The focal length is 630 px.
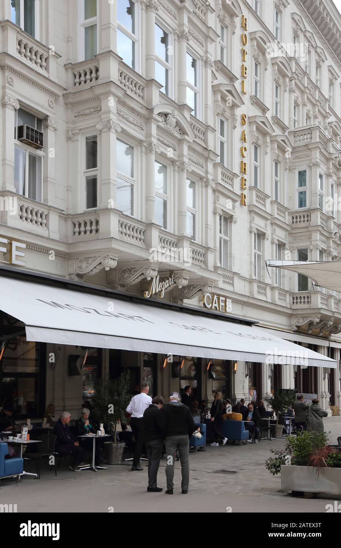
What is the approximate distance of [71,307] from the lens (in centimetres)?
1249

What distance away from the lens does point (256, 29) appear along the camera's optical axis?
90.6 feet

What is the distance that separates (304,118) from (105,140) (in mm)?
20531

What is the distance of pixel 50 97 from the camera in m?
15.1

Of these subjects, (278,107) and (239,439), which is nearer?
(239,439)

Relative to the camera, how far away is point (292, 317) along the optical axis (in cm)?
2930

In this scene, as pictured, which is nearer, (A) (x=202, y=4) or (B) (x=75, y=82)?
(B) (x=75, y=82)

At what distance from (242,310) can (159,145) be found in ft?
29.5

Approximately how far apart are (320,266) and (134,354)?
7185 millimetres

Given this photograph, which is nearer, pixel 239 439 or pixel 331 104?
pixel 239 439

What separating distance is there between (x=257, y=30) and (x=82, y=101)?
1430cm

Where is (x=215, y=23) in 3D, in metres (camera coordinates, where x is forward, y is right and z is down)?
(23.64, 1.69, -9.43)

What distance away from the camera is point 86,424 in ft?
42.8

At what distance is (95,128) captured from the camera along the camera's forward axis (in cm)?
1544

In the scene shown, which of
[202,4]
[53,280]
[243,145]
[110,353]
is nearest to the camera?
[53,280]

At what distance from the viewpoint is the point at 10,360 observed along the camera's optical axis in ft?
45.9

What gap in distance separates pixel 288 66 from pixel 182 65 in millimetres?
13279

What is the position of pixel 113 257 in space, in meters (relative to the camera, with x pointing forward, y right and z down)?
(14.69, -1.33, -0.39)

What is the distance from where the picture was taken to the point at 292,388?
2803cm

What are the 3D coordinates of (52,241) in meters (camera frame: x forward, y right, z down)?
(14.34, -2.70, -0.73)

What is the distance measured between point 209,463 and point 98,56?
397 inches

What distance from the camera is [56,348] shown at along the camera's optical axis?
14953mm

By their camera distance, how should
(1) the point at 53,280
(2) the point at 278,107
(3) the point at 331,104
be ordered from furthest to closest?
1. (3) the point at 331,104
2. (2) the point at 278,107
3. (1) the point at 53,280
